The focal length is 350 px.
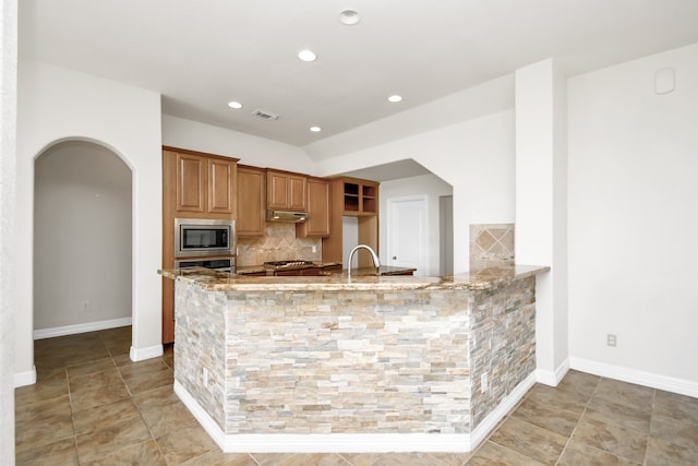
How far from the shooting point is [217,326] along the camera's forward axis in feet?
7.16

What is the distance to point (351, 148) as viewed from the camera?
542 centimetres

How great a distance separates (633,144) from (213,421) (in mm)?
3989

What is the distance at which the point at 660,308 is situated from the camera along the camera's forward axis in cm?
293

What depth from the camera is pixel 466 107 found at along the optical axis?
3.92 metres

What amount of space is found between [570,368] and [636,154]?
2.04 meters

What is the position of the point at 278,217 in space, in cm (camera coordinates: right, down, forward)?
(-107, -23, 525)

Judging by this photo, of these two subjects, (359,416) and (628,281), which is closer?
(359,416)

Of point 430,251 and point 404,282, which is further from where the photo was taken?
point 430,251

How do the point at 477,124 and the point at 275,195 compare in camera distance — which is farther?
the point at 275,195

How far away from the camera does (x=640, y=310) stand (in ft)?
9.89

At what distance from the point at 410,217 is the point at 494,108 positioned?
2.71 meters

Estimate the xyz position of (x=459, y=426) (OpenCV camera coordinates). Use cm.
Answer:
(68, 118, 211)

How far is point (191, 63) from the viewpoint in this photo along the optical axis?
10.1ft

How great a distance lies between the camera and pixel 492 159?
3.98m

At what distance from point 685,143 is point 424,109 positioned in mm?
2375

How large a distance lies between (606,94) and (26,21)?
470 cm

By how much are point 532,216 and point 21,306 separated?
4535 millimetres

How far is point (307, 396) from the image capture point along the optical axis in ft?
6.88

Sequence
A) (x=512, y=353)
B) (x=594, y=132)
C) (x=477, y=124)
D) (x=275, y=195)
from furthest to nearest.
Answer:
(x=275, y=195) → (x=477, y=124) → (x=594, y=132) → (x=512, y=353)

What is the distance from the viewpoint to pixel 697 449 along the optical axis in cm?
212

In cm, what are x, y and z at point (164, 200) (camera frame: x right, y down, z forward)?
(-209, -37, 391)

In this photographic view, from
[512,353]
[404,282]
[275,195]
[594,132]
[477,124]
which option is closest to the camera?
[404,282]
